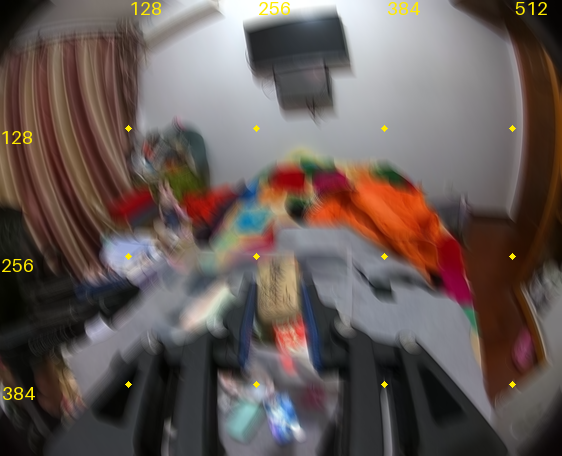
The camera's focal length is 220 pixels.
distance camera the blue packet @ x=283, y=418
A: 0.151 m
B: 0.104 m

A

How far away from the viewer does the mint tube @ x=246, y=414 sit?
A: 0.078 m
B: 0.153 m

B

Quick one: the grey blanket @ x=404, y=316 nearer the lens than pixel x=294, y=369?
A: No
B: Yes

A

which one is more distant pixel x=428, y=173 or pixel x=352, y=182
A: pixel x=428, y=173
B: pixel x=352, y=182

A

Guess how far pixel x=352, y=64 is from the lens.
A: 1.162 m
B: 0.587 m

A

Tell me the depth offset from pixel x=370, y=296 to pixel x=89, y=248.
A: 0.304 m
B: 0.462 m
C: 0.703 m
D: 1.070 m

D

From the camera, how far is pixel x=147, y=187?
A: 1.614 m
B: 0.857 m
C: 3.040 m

A

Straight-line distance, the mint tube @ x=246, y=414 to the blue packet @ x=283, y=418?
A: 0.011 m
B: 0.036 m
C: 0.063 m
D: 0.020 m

B

